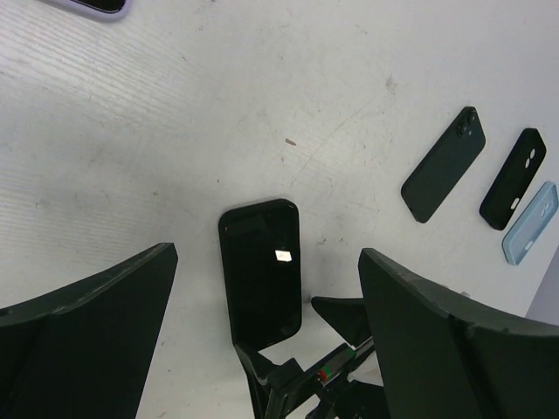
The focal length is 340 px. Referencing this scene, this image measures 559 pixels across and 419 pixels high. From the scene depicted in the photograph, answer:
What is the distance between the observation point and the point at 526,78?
0.47 metres

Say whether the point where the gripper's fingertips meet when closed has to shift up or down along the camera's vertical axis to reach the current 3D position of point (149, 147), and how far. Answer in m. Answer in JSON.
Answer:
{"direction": "up", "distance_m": 0.065}

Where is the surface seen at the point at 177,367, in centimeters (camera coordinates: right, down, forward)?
(-9.2, 14.1, 31.4)

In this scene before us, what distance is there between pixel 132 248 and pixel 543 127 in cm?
61.6

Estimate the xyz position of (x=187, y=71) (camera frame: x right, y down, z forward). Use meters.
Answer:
(-0.065, -0.103, 0.246)

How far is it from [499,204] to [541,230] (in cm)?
17.7

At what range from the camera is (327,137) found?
0.33m

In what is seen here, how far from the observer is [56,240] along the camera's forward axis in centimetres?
23.4

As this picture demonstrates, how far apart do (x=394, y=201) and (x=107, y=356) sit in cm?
36.2

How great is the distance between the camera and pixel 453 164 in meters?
0.43

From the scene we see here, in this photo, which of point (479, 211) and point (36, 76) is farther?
point (479, 211)

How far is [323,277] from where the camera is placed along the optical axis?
37.7cm

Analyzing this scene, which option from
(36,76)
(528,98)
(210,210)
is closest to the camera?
(36,76)

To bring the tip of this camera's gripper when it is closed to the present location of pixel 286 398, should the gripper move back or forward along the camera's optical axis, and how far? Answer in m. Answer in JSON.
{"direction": "forward", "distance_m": 0.073}

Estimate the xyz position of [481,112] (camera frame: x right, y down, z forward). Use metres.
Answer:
(0.263, -0.131, 0.438)

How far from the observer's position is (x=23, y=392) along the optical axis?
0.215 feet

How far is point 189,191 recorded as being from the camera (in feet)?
0.90

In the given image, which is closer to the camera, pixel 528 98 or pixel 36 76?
pixel 36 76

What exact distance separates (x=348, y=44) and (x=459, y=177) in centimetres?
24.3

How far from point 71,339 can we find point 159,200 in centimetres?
19.5

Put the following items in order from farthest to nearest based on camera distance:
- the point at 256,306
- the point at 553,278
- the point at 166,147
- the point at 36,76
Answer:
the point at 553,278
the point at 256,306
the point at 166,147
the point at 36,76

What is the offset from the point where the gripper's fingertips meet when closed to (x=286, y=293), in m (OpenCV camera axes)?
(0.014, 0.063, 0.196)

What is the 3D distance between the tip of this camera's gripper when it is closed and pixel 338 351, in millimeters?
122

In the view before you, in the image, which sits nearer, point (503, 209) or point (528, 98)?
point (528, 98)

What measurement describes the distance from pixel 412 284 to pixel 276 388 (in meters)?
0.16

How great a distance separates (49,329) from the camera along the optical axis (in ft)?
0.23

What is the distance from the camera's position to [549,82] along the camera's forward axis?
0.50m
